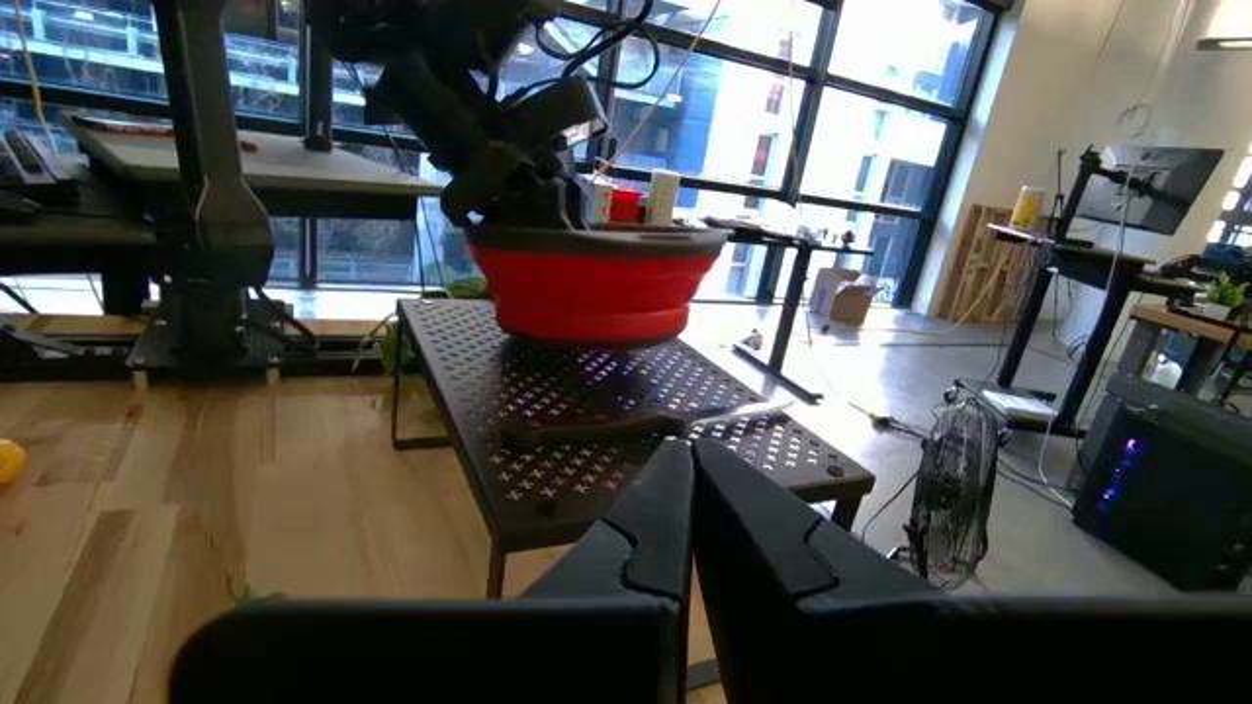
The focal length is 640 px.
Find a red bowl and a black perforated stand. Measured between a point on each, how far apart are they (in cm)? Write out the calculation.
Red bowl: pixel (593, 286), depth ≈ 36.9 cm
Black perforated stand: pixel (501, 380), depth ≈ 39.5 cm
Gap in the image plane ≈ 8.1 cm
Depth gap = 39.5 - 36.9 = 2.6 cm
Total distance = sqrt(gap in the image plane^2 + depth gap^2) = sqrt(8.1^2 + 2.6^2) = 8.5 cm
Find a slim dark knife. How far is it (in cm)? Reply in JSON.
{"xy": [658, 421], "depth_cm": 36.2}
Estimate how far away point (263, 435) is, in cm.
54.4
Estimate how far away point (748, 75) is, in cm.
384.0
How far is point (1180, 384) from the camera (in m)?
2.532
